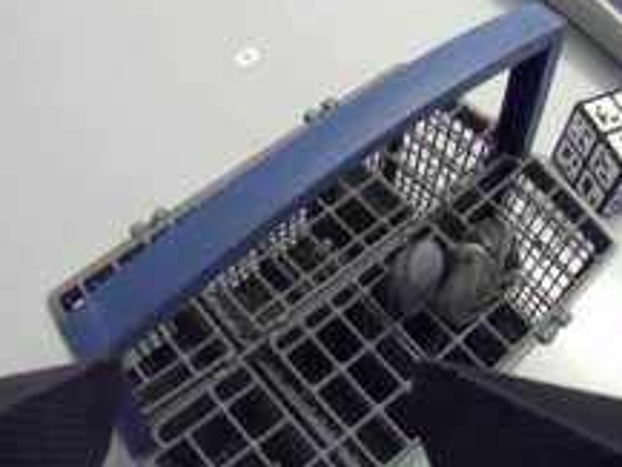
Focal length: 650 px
The point at x=517, y=204 sits 297 millimetres from the camera.
The point at x=379, y=307 sits 261 millimetres from the camera.
The point at x=247, y=350 sits 251 millimetres from the camera.
The point at x=396, y=179 sits 296 millimetres from the camera.
The point at x=460, y=259 sits 247 millimetres from the camera.
The point at x=371, y=402 sits 242 millimetres from the camera.
As the crow flies, the point at x=50, y=385 to the point at x=379, y=307 is 197 millimetres.
The camera depth at the point at x=50, y=385 is 74 millimetres.
